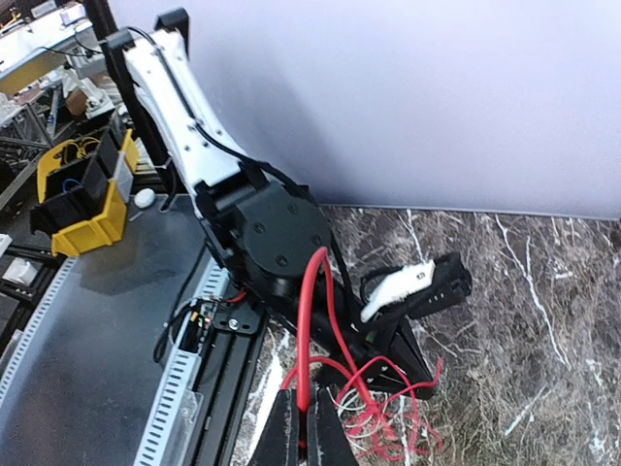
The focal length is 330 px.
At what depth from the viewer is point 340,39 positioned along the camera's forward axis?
415mm

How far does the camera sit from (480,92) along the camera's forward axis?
419 mm

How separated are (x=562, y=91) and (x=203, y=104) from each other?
0.512 m

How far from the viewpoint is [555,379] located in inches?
12.43

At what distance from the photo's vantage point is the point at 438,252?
0.486 m

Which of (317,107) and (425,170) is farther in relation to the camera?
(425,170)

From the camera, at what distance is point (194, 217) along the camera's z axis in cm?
62.5

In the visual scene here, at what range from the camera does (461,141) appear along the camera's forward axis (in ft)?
1.595

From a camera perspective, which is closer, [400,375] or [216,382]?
[400,375]

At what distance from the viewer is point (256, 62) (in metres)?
0.472

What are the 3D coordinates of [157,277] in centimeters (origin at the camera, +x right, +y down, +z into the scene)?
(-24.9, 7.5, 53.7)

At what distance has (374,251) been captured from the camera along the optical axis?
51.0 centimetres

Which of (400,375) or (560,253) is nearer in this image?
(400,375)

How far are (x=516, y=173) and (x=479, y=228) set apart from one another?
0.126 meters

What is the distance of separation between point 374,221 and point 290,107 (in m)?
0.237

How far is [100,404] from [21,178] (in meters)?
3.226

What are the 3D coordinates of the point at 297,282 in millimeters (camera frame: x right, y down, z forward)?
(-3, 31, 216)
